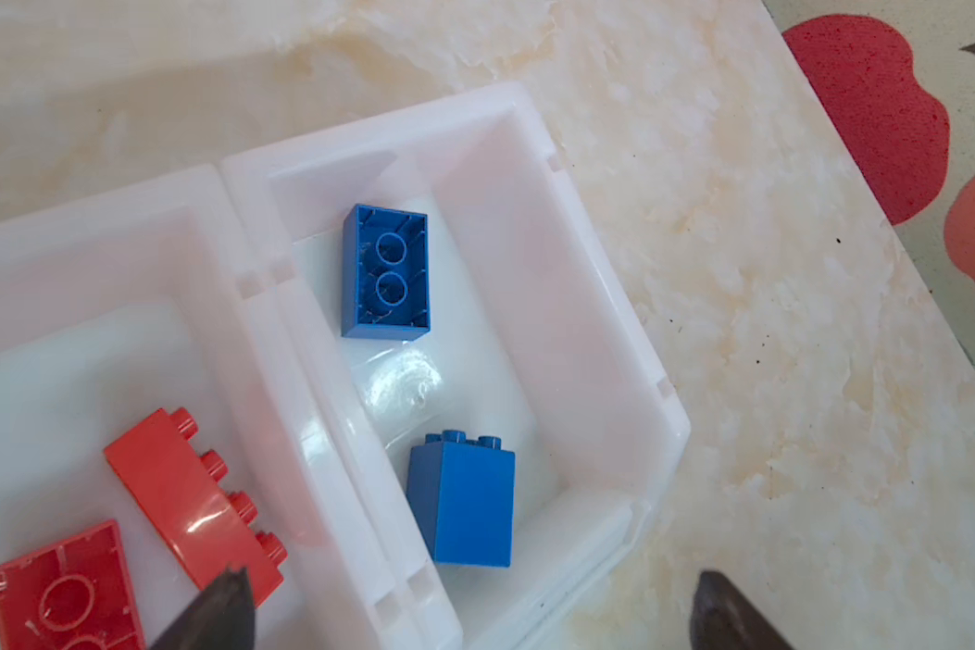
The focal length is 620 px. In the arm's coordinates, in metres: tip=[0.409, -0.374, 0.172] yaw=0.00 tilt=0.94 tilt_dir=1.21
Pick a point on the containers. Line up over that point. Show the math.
Containers: pixel (585, 252)
Going straight down, the gripper lands at: (321, 570)
Gap right in the picture: about 0.088 m
Gap up in the picture: about 0.098 m
Picture right, in the arm's axes = (cos(yaw), sin(yaw)) = (cos(0.00), sin(0.00)) = (1.000, 0.000)
Picture up, in the arm's axes = (-sin(yaw), cos(yaw)) = (0.000, 1.000)
Move = gap right * picture right + gap up * picture up = 0.088 * (1.000, 0.000) + 0.098 * (0.000, 1.000) = (0.088, 0.098) m
Target = tip + move = (0.409, -0.374) + (0.088, 0.098) = (0.497, -0.276) m
Length of the move = sqrt(0.088^2 + 0.098^2) = 0.132 m
Already lined up (within 0.02 m)? 0.132 >= 0.02, so no
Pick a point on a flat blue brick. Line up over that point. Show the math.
Flat blue brick: pixel (386, 272)
Going straight down, the gripper lands at: (321, 570)
Gap right in the picture: about 0.029 m
Gap up in the picture: about 0.100 m
Picture right, in the arm's axes = (cos(yaw), sin(yaw)) = (cos(0.00), sin(0.00)) = (1.000, 0.000)
Picture up, in the arm's axes = (-sin(yaw), cos(yaw)) = (0.000, 1.000)
Move = gap right * picture right + gap up * picture up = 0.029 * (1.000, 0.000) + 0.100 * (0.000, 1.000) = (0.029, 0.100) m
Target = tip + move = (0.409, -0.374) + (0.029, 0.100) = (0.438, -0.274) m
Length of the move = sqrt(0.029^2 + 0.100^2) = 0.104 m
Already lined up (within 0.02 m)? 0.104 >= 0.02, so no
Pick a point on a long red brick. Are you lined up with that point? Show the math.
Long red brick: pixel (197, 496)
Going straight down, the gripper lands at: (321, 570)
Gap right in the picture: about -0.032 m
Gap up in the picture: about 0.018 m
Picture right, in the arm's axes = (cos(yaw), sin(yaw)) = (cos(0.00), sin(0.00)) = (1.000, 0.000)
Picture up, in the arm's axes = (-sin(yaw), cos(yaw)) = (0.000, 1.000)
Move = gap right * picture right + gap up * picture up = -0.032 * (1.000, 0.000) + 0.018 * (0.000, 1.000) = (-0.032, 0.018) m
Target = tip + move = (0.409, -0.374) + (-0.032, 0.018) = (0.377, -0.356) m
Length of the move = sqrt((-0.032)^2 + 0.018^2) = 0.037 m
Lined up (within 0.02 m)? 0.037 >= 0.02, so no
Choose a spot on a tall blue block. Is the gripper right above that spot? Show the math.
Tall blue block: pixel (463, 500)
Going straight down, the gripper lands at: (321, 570)
Gap right in the picture: about 0.058 m
Gap up in the picture: about 0.018 m
Picture right, in the arm's axes = (cos(yaw), sin(yaw)) = (cos(0.00), sin(0.00)) = (1.000, 0.000)
Picture up, in the arm's axes = (-sin(yaw), cos(yaw)) = (0.000, 1.000)
Move = gap right * picture right + gap up * picture up = 0.058 * (1.000, 0.000) + 0.018 * (0.000, 1.000) = (0.058, 0.018) m
Target = tip + move = (0.409, -0.374) + (0.058, 0.018) = (0.467, -0.356) m
Length of the move = sqrt(0.058^2 + 0.018^2) = 0.061 m
Lined up (within 0.02 m)? 0.061 >= 0.02, so no
